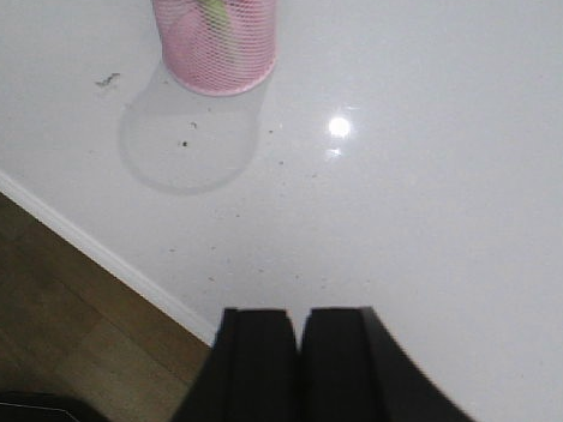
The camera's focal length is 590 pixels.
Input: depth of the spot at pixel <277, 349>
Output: 96 millimeters
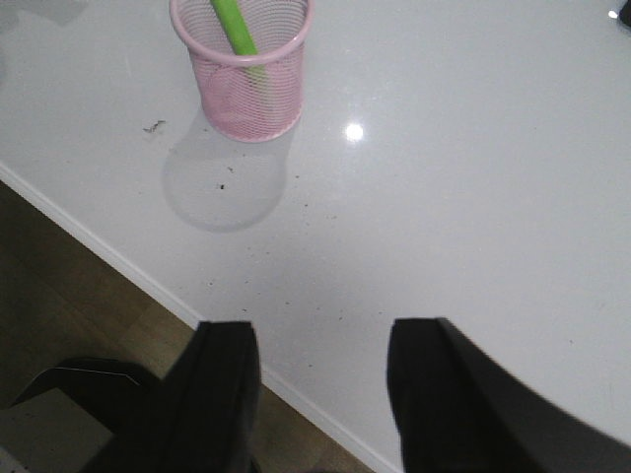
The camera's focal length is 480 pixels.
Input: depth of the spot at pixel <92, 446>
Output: 791 millimeters
